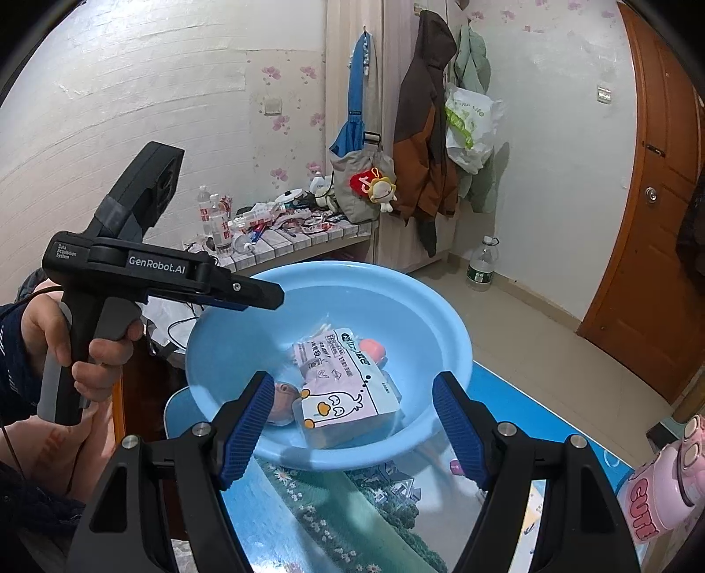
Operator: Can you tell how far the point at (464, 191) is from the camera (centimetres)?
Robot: about 113.7 cm
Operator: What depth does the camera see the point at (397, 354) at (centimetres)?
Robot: about 30.6 cm
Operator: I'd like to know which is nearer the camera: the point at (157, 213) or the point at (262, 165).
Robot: the point at (157, 213)
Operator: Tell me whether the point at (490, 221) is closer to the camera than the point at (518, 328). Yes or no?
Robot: no
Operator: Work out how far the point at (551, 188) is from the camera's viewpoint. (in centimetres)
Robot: about 103.0 cm
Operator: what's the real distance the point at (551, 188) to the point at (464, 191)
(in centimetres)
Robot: about 51.6 cm
